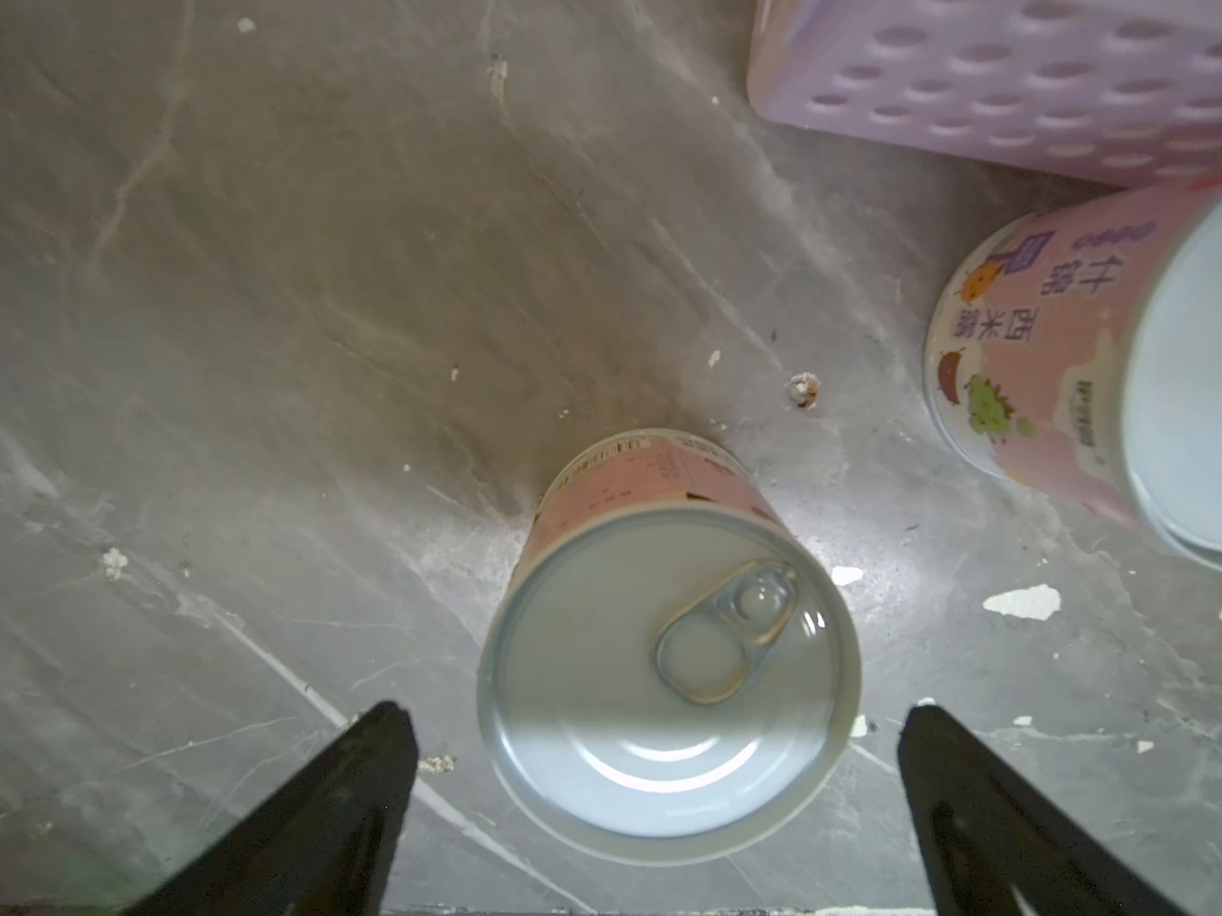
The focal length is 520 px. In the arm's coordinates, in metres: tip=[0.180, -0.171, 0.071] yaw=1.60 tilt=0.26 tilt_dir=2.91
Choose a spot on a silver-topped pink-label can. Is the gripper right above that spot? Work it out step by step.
Silver-topped pink-label can: pixel (670, 679)
Where the gripper would land: (646, 698)
Offset right in the image ≈ 0.005 m
Offset up in the image ≈ 0.004 m
Image right, in the arm's axes = (cos(yaw), sin(yaw)) = (cos(1.60), sin(1.60)) = (-0.029, 1.000)
Image up, in the arm's axes = (-sin(yaw), cos(yaw)) = (-1.000, -0.029)
Move = offset right · image right + offset up · image up = 0.005 · (-0.029, 1.000) + 0.004 · (-1.000, -0.029) = (-0.004, 0.005) m
New position = tip + move = (0.180, -0.171) + (-0.004, 0.005) = (0.176, -0.166) m
Distance to move = √((-0.004)² + 0.005²) = 0.006 m
Lined up (within 0.02 m)? 0.006 < 0.02, so yes
